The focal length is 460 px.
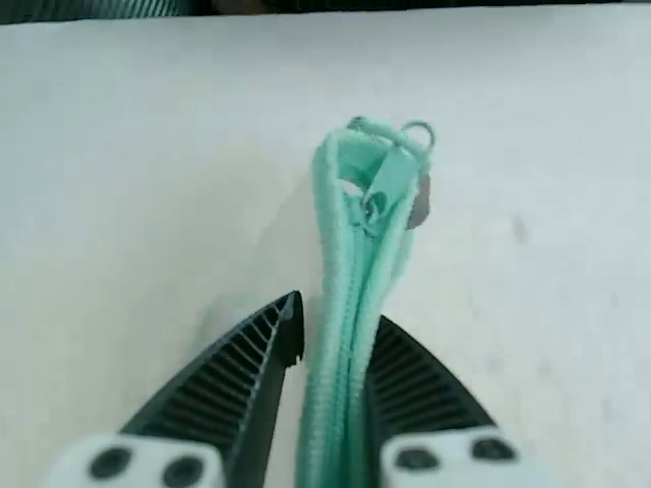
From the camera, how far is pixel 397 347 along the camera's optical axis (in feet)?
0.377

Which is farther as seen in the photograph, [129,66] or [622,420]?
[129,66]

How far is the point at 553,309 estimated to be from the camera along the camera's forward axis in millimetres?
254

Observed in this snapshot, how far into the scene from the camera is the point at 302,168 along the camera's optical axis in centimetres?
30.2

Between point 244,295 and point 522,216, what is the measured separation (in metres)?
0.174

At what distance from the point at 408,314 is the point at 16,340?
0.252 metres

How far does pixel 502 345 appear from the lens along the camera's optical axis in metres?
0.253

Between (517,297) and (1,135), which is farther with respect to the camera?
(1,135)

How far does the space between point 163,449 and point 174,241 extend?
0.796 feet

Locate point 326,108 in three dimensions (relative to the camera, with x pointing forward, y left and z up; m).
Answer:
(0.311, 0.006, 0.092)

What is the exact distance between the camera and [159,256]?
300 mm

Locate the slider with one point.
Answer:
(385,193)

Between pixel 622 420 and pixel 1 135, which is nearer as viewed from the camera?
pixel 622 420

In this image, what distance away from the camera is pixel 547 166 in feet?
0.910

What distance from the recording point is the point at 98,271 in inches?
11.97

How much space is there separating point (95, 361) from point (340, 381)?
232 millimetres

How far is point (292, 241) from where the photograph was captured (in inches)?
11.38

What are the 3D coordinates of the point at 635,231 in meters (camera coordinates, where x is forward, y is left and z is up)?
(0.259, -0.169, 0.007)
